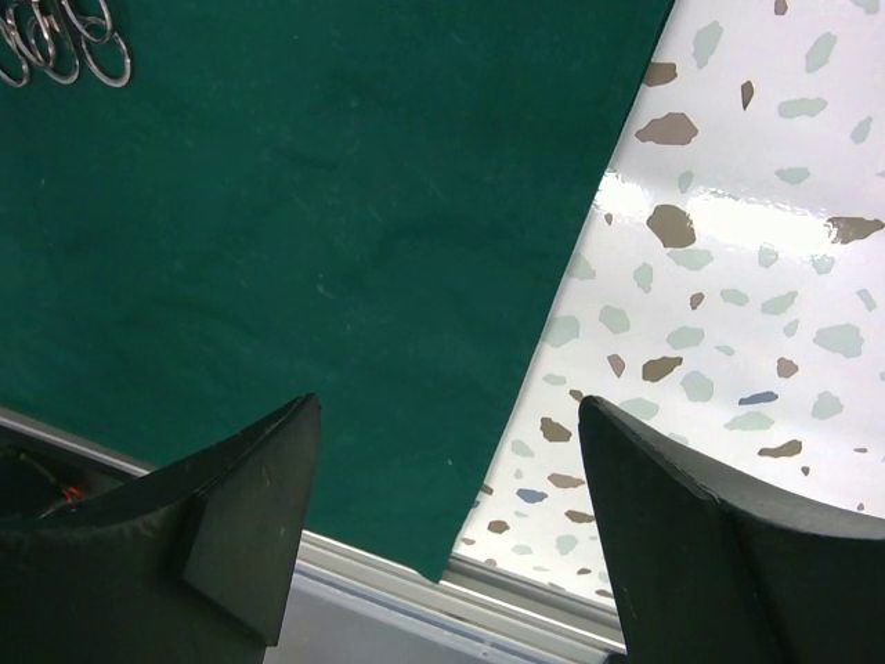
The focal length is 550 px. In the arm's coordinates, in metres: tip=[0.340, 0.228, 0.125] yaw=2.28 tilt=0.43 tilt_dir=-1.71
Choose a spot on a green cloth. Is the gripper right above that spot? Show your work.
Green cloth: pixel (327, 199)
Going straight down, the gripper lands at: (524, 253)
Offset right in the image ≈ -0.094 m
Offset up in the image ≈ 0.016 m
Image right, in the arm's axes = (cos(yaw), sin(yaw)) = (cos(2.28), sin(2.28)) = (-0.651, 0.759)
Image up, in the arm's axes = (-sin(yaw), cos(yaw)) = (-0.759, -0.651)
Move = offset right * image right + offset up * image up = -0.094 * (-0.651, 0.759) + 0.016 * (-0.759, -0.651) = (0.049, -0.082) m
Goal = tip + move = (0.340, 0.228) + (0.049, -0.082) = (0.389, 0.146) m
Length of the move = sqrt(0.049^2 + (-0.082)^2) = 0.096 m
Lined up (within 0.02 m)? 0.096 >= 0.02, so no
